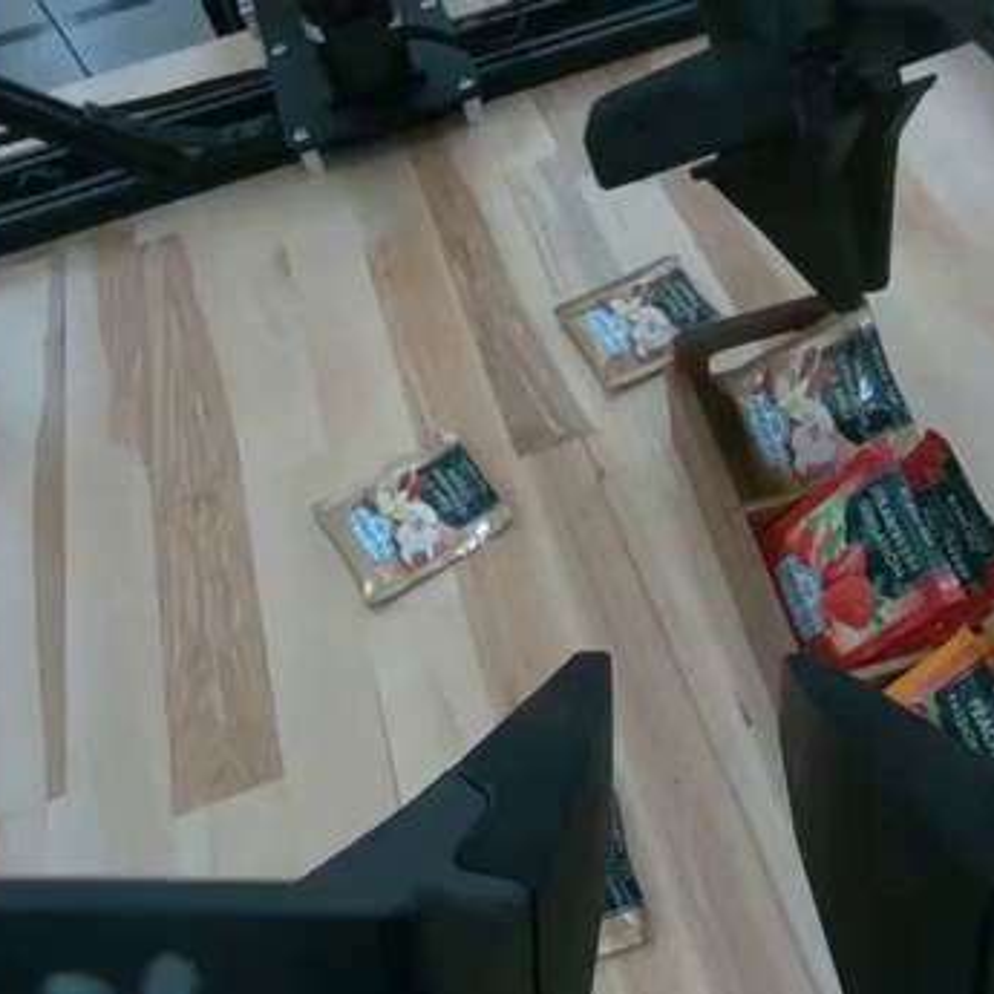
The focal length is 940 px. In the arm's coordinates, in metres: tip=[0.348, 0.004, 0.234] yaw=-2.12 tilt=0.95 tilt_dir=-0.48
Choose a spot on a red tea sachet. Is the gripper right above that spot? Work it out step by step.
Red tea sachet: pixel (871, 589)
Where the gripper would land: (719, 986)
Error right in the image ≈ 0.061 m
Error up in the image ≈ 0.118 m
Image right, in the arm's axes = (cos(yaw), sin(yaw)) = (cos(-2.12), sin(-2.12)) = (-0.522, -0.853)
Image up, in the arm's axes = (-sin(yaw), cos(yaw)) = (0.853, -0.522)
Move = error right × image right + error up × image up = 0.061 × (-0.522, -0.853) + 0.118 × (0.853, -0.522) = (0.069, -0.114) m
Target = tip + move = (0.348, 0.004) + (0.069, -0.114) = (0.417, -0.110) m
Distance to move = √(0.069² + (-0.114)²) = 0.133 m
Lined up (within 0.02 m)? 0.133 ≥ 0.02, so no
